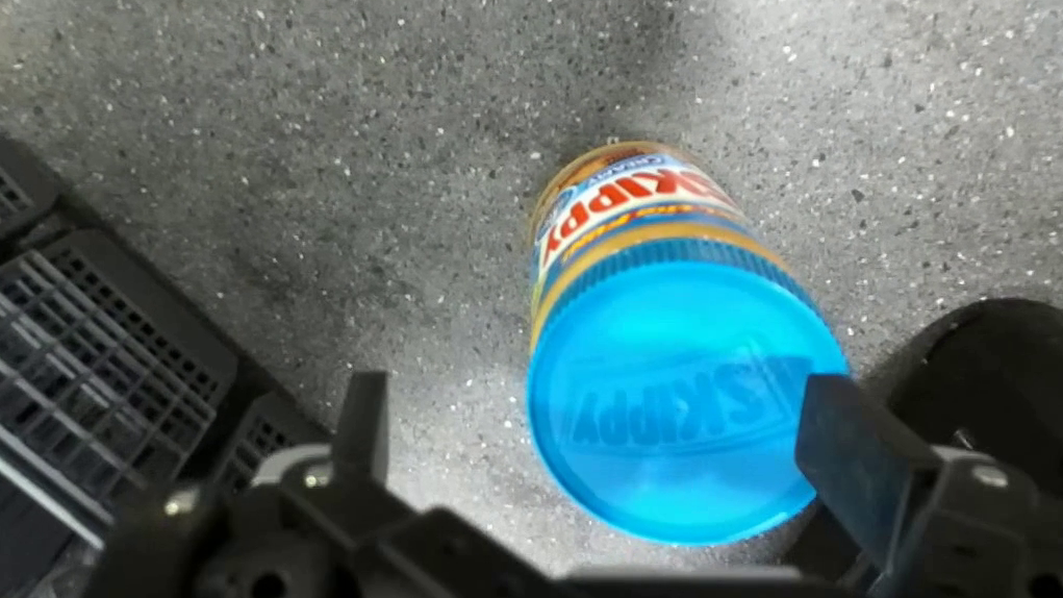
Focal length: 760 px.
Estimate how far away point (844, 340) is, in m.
0.306
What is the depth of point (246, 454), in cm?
29.4
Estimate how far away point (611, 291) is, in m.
0.164
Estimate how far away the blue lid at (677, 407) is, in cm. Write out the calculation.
Real span ~ 6.8 cm
Edge pixels: (643, 537), (720, 249)
Span in pixels = sqrt((720 - 643)**2 + (537 - 249)**2) = 298 px
Depth = focal length * real span / span in pixels = 760 * 6.8 / 298 = 17.3 cm
